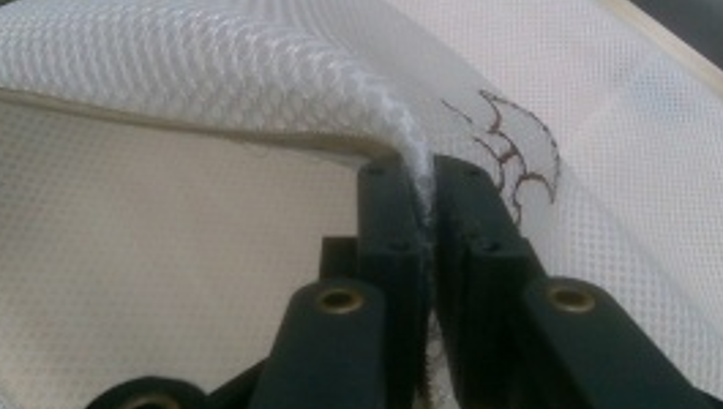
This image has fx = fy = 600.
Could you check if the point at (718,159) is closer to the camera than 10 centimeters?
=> no
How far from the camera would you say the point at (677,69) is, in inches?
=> 14.8 inches
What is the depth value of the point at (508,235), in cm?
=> 8.1 centimeters
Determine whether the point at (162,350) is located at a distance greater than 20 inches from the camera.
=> no
